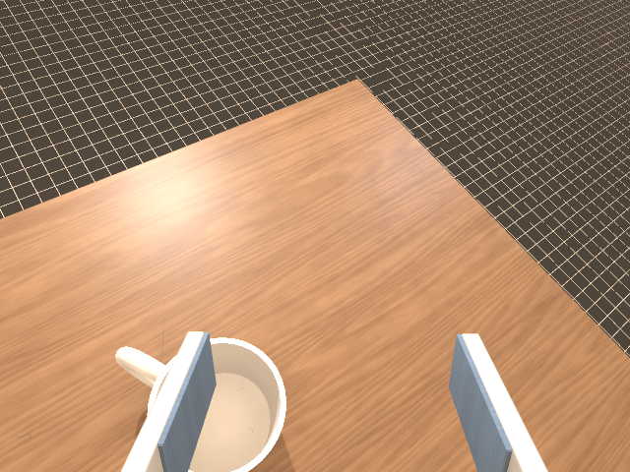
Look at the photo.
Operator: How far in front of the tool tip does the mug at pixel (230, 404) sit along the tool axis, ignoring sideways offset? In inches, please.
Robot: Approx. 4.2 inches.
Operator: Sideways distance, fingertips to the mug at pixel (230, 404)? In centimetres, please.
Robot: 6.6 centimetres to the left.
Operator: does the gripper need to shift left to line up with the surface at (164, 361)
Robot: Yes.
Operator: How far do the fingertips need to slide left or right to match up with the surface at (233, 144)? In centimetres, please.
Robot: 9.2 centimetres to the left.
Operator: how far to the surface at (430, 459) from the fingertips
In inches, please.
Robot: Approx. 8.4 inches.
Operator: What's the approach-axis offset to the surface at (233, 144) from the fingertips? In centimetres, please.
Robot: Approx. 29.9 centimetres.
